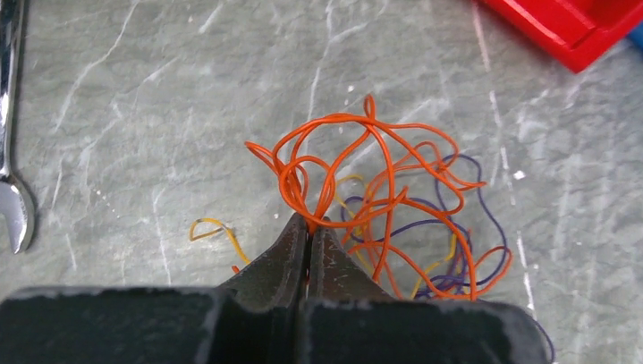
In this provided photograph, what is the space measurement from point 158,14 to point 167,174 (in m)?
0.104

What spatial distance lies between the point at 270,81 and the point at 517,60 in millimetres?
177

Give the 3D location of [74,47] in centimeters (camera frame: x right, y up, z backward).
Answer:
(-14.9, 8.1, -23.4)

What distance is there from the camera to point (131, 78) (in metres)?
0.235

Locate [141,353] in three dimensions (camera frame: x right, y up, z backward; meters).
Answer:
(-0.014, -0.014, -0.031)

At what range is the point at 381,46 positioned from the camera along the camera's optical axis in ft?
0.854

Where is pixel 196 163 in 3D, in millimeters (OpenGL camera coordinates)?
(-74, 11, -231)

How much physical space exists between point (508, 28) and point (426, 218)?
156 mm

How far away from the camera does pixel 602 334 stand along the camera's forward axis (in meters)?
0.245

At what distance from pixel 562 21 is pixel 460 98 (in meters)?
0.076

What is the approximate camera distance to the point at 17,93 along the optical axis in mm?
225

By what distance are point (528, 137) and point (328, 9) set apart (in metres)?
0.164

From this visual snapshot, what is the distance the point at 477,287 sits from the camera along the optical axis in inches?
9.45

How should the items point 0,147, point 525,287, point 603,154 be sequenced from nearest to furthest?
point 0,147
point 525,287
point 603,154

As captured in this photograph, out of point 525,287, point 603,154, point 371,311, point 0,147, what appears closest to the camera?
point 371,311

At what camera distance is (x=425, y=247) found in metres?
0.240

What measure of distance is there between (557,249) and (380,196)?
0.126 meters

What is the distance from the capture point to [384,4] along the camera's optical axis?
0.266 meters

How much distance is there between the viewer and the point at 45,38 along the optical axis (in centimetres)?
23.3

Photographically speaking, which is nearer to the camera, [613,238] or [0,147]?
[0,147]

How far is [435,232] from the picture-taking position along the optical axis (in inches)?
9.55

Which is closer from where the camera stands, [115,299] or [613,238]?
[115,299]
